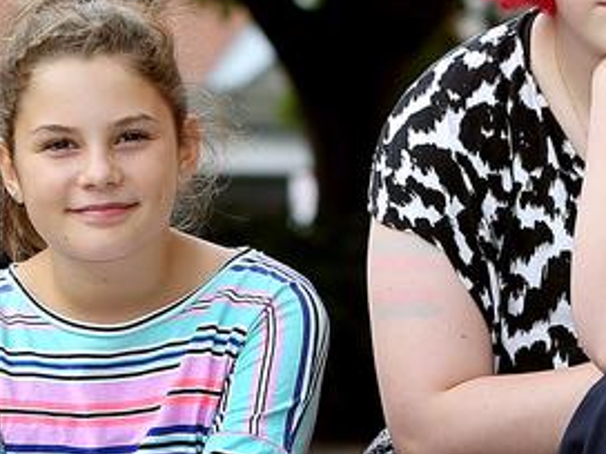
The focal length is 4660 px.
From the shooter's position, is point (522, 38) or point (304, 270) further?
point (304, 270)

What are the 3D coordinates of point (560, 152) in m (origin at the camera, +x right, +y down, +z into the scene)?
(0.33, -0.10, 6.05)

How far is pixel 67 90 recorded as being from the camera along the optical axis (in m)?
5.75

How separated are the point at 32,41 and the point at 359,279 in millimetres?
14248

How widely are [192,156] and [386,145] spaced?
0.28m

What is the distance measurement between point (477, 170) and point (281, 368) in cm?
50

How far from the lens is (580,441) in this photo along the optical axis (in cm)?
527

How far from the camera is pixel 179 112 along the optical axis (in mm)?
5942

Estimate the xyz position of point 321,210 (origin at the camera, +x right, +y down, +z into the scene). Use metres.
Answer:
(0.09, -0.08, 22.44)

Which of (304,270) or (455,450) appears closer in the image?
(455,450)

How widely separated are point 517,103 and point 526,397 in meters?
0.62

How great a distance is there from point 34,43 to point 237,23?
40245 mm

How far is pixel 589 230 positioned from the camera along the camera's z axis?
5.55 meters

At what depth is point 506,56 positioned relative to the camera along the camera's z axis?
20.3 feet

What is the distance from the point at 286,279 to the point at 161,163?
0.79ft

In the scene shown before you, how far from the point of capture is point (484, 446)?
5.68 metres

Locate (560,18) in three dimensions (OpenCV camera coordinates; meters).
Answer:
(0.34, -0.27, 6.16)

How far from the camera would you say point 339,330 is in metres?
19.9

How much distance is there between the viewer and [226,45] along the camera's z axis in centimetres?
4585

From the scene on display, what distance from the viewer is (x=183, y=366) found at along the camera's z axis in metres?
5.73
